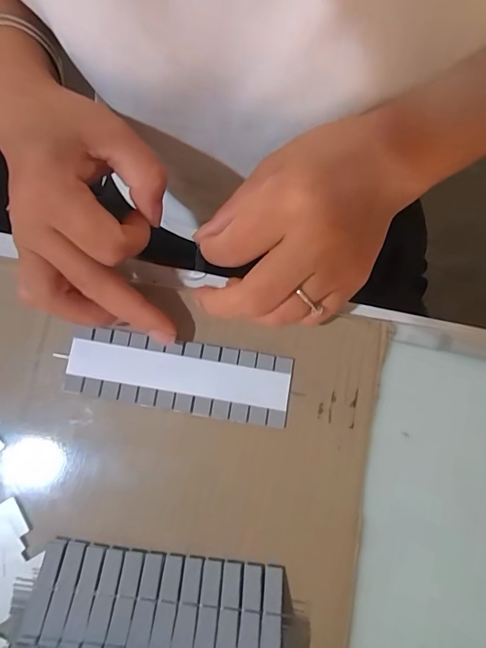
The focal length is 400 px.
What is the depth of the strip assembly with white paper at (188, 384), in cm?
22.7
